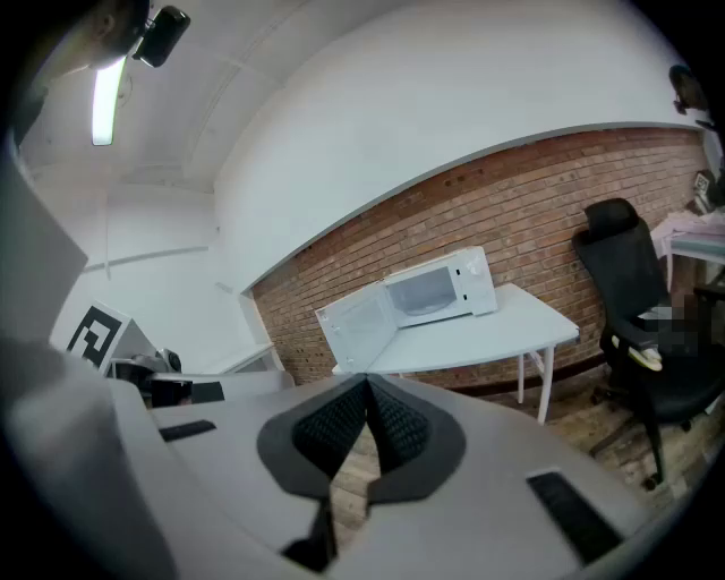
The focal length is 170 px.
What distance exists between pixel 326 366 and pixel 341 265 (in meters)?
1.068

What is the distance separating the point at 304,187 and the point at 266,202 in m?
0.483

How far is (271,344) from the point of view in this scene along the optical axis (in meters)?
1.963

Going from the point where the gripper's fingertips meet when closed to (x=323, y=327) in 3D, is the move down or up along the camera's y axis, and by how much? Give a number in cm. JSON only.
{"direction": "down", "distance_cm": 6.4}

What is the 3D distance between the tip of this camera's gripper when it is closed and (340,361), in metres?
0.432

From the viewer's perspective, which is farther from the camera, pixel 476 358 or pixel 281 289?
pixel 281 289

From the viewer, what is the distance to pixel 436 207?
2.839 feet

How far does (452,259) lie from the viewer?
0.608m

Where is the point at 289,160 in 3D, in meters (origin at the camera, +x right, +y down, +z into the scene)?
(-0.578, -0.989, 1.082)

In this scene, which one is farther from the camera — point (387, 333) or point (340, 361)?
point (387, 333)

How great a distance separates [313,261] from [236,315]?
1.432 metres

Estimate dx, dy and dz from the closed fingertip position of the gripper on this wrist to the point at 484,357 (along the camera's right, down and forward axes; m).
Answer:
(0.319, 0.127, 0.270)

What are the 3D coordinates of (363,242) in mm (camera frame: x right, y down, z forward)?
(-9, -304, 1128)

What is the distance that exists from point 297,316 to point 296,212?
100.1 cm

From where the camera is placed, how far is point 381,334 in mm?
665

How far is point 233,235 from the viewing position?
1692mm

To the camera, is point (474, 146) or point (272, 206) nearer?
point (474, 146)

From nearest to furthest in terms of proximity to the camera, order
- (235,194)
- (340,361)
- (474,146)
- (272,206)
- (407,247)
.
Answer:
(340,361) < (474,146) < (407,247) < (272,206) < (235,194)

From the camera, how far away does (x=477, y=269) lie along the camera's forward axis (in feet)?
1.790

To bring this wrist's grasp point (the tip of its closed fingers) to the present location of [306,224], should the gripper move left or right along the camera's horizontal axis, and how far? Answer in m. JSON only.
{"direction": "left", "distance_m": 0.404}

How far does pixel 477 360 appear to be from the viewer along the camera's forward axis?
0.385 m

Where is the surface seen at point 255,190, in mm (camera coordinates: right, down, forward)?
(-1037, -929, 1344)

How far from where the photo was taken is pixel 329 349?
5.089ft

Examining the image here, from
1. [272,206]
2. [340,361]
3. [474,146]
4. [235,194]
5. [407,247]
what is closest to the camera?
[340,361]

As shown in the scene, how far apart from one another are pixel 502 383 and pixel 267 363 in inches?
96.40

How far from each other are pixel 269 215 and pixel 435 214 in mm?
1318

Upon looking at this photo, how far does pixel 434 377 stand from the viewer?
42.69 inches
